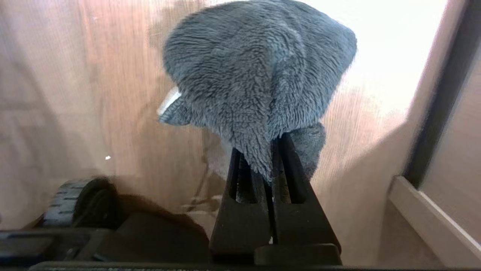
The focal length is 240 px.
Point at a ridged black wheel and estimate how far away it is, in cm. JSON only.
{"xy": [84, 206], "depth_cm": 46.7}
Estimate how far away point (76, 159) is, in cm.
53.1
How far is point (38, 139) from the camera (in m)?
0.512
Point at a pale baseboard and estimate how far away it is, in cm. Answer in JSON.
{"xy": [456, 248], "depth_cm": 46.9}
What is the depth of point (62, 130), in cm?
50.2
